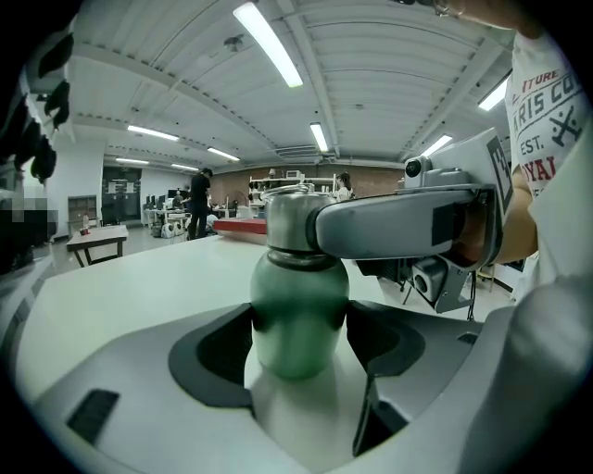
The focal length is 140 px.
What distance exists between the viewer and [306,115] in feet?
7.831

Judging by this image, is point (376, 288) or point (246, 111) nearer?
point (376, 288)

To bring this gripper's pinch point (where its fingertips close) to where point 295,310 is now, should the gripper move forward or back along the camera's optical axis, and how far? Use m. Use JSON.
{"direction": "back", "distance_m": 0.026}

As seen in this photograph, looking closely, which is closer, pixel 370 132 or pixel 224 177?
pixel 370 132

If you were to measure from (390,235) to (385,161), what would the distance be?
4.945 metres

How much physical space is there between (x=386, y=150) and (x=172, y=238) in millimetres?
6645

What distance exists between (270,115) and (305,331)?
3575 mm

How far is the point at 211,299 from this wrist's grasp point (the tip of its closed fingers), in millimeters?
155

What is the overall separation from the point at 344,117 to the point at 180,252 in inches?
133.90

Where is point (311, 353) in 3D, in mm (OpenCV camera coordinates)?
(11, 92, 90)

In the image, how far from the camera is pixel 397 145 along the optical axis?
291.6 centimetres

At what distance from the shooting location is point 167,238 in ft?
9.956

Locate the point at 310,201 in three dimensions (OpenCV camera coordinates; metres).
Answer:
(0.007, -0.020, 0.079)

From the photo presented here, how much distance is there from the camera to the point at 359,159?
381.8cm

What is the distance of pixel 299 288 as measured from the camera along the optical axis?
8.4cm

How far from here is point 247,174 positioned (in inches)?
191.04

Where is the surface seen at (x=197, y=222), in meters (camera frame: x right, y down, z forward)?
(-2.125, -0.276, 2.606)

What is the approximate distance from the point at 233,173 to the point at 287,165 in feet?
7.409

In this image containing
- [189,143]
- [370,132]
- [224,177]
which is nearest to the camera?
[370,132]

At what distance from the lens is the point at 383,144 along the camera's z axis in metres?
3.068

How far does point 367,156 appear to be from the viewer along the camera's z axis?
396.1 cm

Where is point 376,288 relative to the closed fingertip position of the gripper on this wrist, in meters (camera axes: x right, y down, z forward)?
(0.136, 0.043, 0.118)

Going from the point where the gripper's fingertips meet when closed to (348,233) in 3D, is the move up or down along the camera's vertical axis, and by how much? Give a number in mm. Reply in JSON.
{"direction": "up", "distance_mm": 54}

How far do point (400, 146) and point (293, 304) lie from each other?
468.9 centimetres

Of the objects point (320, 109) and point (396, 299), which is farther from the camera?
point (320, 109)

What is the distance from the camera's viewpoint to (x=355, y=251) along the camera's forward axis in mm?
52

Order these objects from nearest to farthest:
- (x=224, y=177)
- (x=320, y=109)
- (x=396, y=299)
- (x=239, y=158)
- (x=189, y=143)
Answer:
(x=396, y=299) < (x=320, y=109) < (x=189, y=143) < (x=239, y=158) < (x=224, y=177)
